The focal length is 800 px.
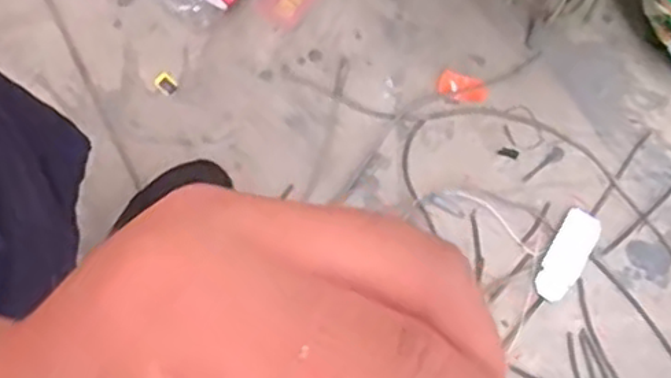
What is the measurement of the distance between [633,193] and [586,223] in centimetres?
6.0

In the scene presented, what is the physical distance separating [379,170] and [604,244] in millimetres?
231

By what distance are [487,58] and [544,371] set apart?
0.314 metres

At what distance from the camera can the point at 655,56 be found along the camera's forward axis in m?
0.814

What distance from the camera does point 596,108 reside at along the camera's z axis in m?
0.801

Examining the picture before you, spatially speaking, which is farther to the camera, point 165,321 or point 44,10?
point 44,10

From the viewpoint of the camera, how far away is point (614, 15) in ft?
2.704

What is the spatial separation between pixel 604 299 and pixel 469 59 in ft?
0.886

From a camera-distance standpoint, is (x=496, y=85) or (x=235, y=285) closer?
(x=235, y=285)

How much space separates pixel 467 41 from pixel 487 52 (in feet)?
0.080

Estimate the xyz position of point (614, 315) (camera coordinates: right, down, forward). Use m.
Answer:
(0.266, 0.121, 0.754)

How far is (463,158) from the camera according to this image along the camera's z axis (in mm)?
788

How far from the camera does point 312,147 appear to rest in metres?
0.794

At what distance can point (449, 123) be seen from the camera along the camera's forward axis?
31.39 inches

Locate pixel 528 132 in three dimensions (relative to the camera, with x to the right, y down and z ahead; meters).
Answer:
(0.195, -0.057, 0.795)

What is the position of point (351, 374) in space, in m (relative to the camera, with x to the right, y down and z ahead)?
(0.003, 0.029, 0.125)

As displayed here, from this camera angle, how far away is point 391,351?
0.127 m

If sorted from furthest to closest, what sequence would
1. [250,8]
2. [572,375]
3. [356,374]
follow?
[250,8], [572,375], [356,374]

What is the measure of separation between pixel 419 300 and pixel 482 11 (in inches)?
28.17

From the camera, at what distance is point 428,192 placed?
0.775 m

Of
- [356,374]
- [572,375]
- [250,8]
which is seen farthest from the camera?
[250,8]

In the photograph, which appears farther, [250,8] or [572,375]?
[250,8]

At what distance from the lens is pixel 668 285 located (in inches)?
30.02
